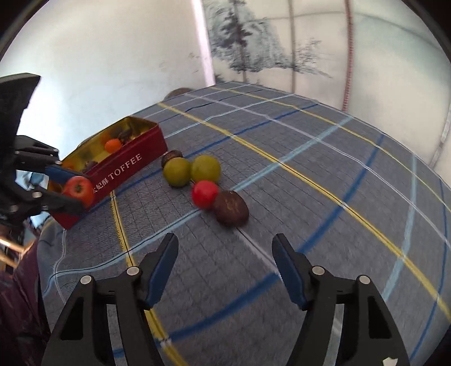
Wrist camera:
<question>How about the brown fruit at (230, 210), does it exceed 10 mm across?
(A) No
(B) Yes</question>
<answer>B</answer>
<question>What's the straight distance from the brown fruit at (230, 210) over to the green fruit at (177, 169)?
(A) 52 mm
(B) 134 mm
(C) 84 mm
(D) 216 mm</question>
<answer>C</answer>
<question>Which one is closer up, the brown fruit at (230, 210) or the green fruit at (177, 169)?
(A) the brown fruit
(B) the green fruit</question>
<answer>A</answer>
